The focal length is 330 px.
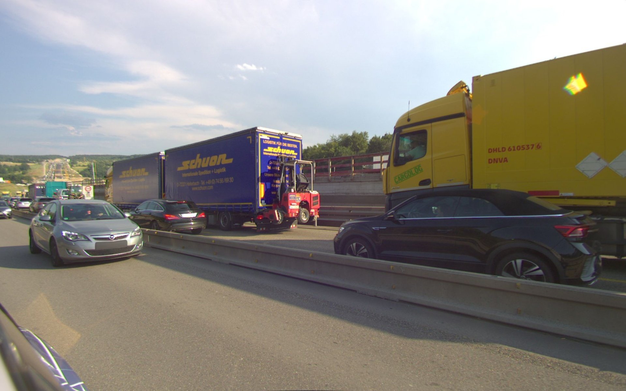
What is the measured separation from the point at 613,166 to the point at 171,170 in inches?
671

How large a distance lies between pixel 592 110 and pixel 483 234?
3553mm

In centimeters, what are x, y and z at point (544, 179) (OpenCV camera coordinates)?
(460, -29, 634)

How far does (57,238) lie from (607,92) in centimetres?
1149

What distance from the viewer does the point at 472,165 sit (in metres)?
7.26

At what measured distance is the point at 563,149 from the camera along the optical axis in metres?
6.14

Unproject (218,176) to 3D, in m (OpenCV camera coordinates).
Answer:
(-3.90, -0.75, 14.15)

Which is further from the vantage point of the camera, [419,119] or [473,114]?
[419,119]

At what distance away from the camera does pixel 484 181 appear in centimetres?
704

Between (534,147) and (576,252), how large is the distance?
10.8 ft

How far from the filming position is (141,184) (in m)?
19.8

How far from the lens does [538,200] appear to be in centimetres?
434

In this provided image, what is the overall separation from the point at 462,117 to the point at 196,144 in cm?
1174

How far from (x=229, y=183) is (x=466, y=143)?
368 inches

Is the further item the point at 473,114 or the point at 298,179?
the point at 298,179

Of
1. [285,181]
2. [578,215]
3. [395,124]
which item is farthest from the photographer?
[285,181]

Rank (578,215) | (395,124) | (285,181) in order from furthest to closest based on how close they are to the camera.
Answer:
(285,181), (395,124), (578,215)

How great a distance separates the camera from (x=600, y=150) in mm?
5781

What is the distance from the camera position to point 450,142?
24.6ft

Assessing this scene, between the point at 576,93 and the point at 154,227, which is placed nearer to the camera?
the point at 576,93

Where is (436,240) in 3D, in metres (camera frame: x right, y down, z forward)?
(1.97, 0.69, 4.99)

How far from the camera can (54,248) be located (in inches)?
289

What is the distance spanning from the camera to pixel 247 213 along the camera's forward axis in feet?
43.9
